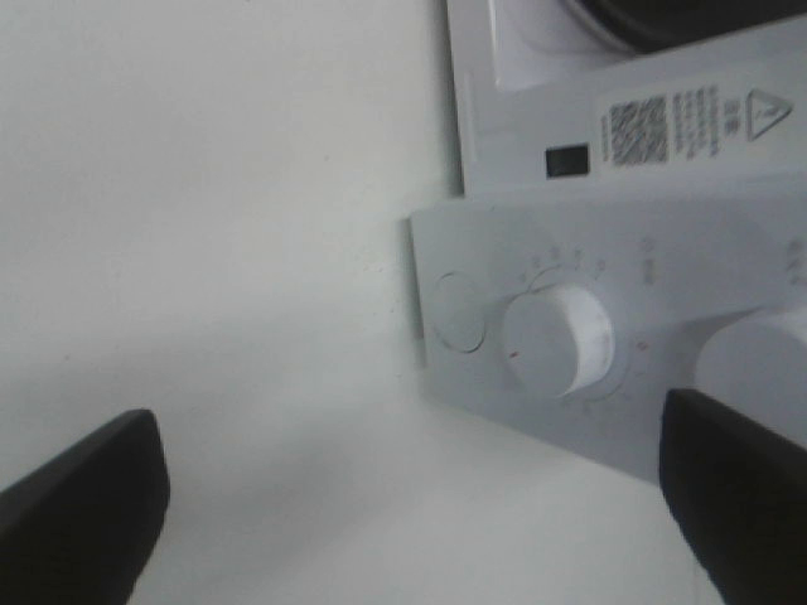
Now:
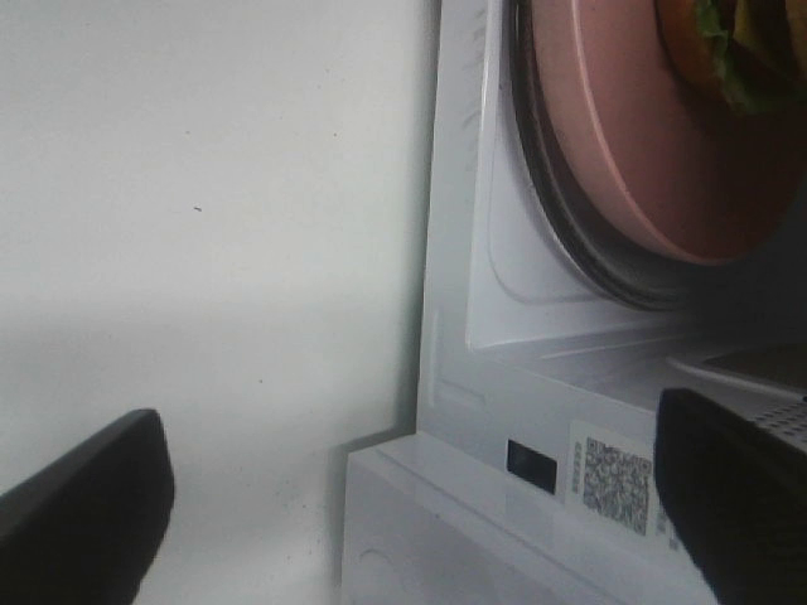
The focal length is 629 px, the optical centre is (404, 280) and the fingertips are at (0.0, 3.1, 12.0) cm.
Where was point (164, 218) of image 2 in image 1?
out of view
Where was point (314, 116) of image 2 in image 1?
out of view
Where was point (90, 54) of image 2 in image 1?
out of view
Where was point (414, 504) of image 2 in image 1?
[473, 211]
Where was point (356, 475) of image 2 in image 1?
[421, 219]
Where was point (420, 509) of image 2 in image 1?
[478, 212]
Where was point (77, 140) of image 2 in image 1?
out of view
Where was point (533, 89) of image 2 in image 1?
out of view
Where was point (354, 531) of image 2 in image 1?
[427, 270]
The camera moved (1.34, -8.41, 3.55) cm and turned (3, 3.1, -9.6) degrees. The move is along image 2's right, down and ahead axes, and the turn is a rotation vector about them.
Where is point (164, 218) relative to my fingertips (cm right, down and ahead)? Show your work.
In image 1: out of view, so can't triangulate
Depth by eye: about 20.5 cm
Right of the camera = (x - centre x) * depth / focal length = (164 - 404) * 20.5 / 629 = -7.8 cm
Down from the camera = (y - centre y) * depth / focal length = (218 - 280) * 20.5 / 629 = -2.0 cm
From the fingertips = (right, down, depth) - fingertips = (-7.8, -2.0, 20.5) - (0.0, 3.1, 12.0) = (-7.8, -5.1, 8.5) cm
Is that point where the fingertips would close? no
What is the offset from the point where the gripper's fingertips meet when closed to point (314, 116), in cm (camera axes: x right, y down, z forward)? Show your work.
In image 1: out of view, so can't triangulate
Depth by eye: about 23.1 cm
Right of the camera = (x - centre x) * depth / focal length = (314 - 404) * 23.1 / 629 = -3.3 cm
Down from the camera = (y - centre y) * depth / focal length = (116 - 280) * 23.1 / 629 = -6.0 cm
From the fingertips = (right, down, depth) - fingertips = (-3.3, -6.0, 23.1) - (0.0, 3.1, 12.0) = (-3.3, -9.1, 11.1) cm
Is that point where the fingertips would close? no
